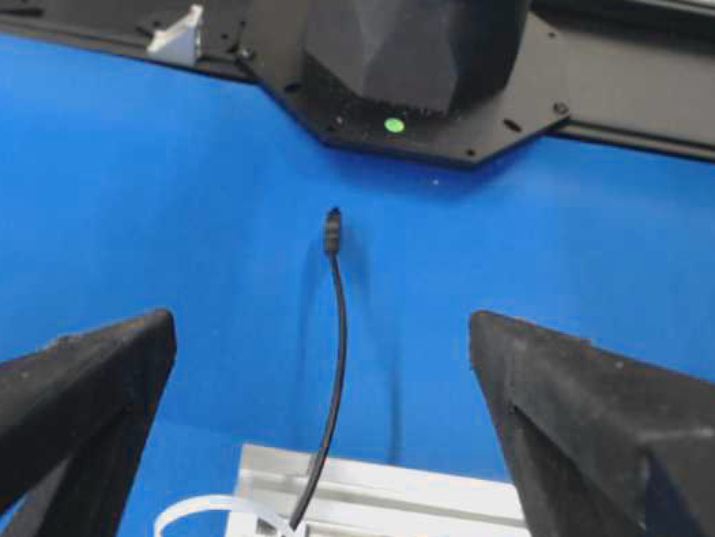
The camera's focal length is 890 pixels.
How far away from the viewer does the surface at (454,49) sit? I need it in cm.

About 49.0 cm from the camera.

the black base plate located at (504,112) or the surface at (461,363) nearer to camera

Going with the surface at (461,363).

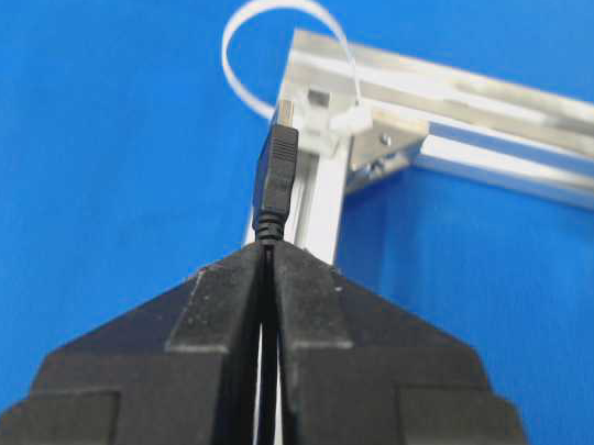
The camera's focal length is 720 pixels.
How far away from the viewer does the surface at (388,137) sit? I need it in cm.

About 26.7 cm from the camera.

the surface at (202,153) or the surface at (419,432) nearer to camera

Going with the surface at (419,432).

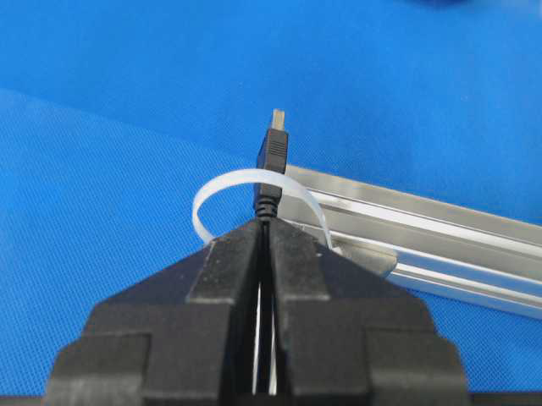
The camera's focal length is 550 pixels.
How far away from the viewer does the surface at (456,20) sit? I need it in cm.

About 36.1 cm from the camera.

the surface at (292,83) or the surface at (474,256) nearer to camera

Going with the surface at (474,256).

